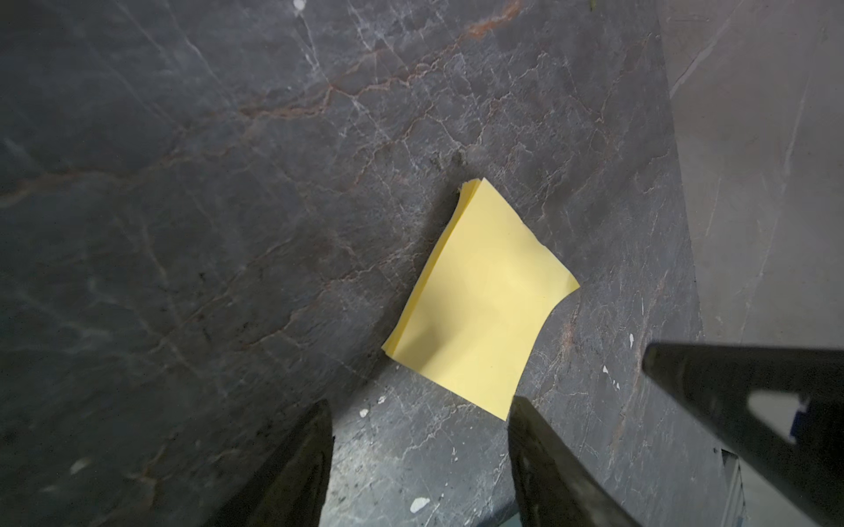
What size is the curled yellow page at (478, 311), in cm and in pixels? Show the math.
Actual span ~ 7.3 cm
Edge pixels: (439, 384), (526, 226)
Apparent span = sqrt((526 - 439)**2 + (384 - 226)**2) = 180 px
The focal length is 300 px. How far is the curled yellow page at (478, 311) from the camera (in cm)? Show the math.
Depth = focal length * actual span / apparent span = 300 * 7.3 / 180 = 12.2 cm
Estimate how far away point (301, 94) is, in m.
0.093
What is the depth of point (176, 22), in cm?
7.6
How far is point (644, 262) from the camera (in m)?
0.251
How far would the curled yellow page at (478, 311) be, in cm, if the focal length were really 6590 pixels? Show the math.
Depth = focal length * actual span / apparent span = 6590 * 7.3 / 180 = 267.3 cm
